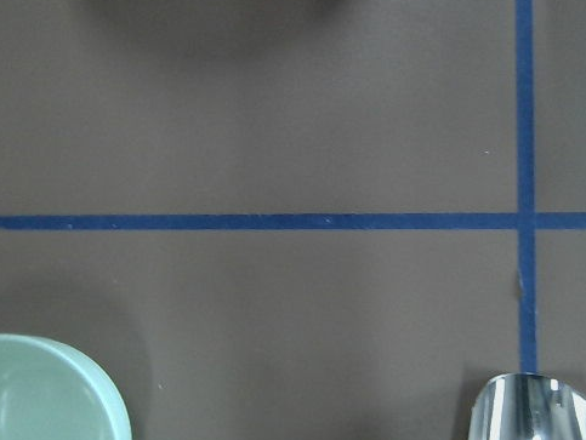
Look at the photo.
1. What's the extra depth of the spot at <80, 81> beyond the spot at <574, 158>? [inches]
2.1 in
2. Find the distance between the spot at <126, 159> and the camera. [inches]
14.6 in
3. What's the range from the camera to the spot at <403, 235>? [inches]
13.4 in
4. Depth to the spot at <89, 258>, please. [inches]
14.7 in
